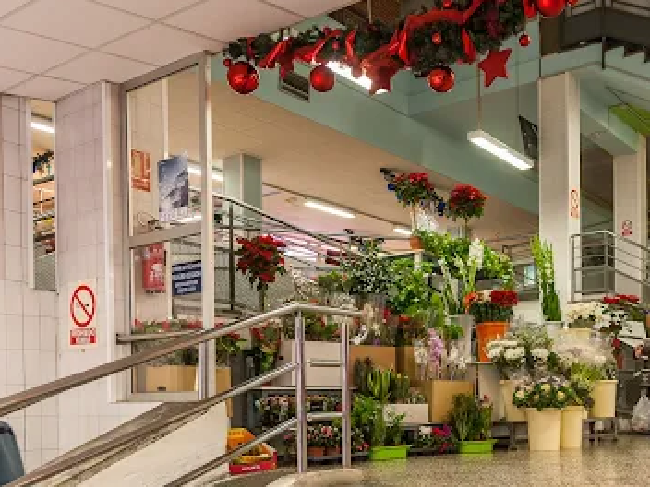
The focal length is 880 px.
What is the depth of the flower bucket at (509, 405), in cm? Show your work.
Edges: (508, 380), (515, 421)
Physical size ≈ 37.8 cm
Apparent size = √((515 - 508)² + (421 - 380)²) = 42 px
Distance from the camera = focal length · physical size / apparent size = 880 · 37.8 / 42 = 792.0 cm
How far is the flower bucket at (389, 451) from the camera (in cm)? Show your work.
Edges: (369, 454), (408, 451)
Physical size ≈ 29.9 cm
Apparent size = √((408 - 369)² + (454 - 451)²) = 39 px
Distance from the camera = focal length · physical size / apparent size = 880 · 29.9 / 39 = 674.7 cm
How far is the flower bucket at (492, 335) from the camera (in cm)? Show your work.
Edges: (487, 321), (487, 361)
Physical size ≈ 36.8 cm
Apparent size = 361 - 321 = 40 px
Distance from the camera = focal length · physical size / apparent size = 880 · 36.8 / 40 = 809.6 cm
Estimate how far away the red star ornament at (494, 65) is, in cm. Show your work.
Edges: (490, 52), (490, 86)
Physical size ≈ 18.7 cm
Apparent size = 86 - 52 = 34 px
Distance from the camera = focal length · physical size / apparent size = 880 · 18.7 / 34 = 484.0 cm
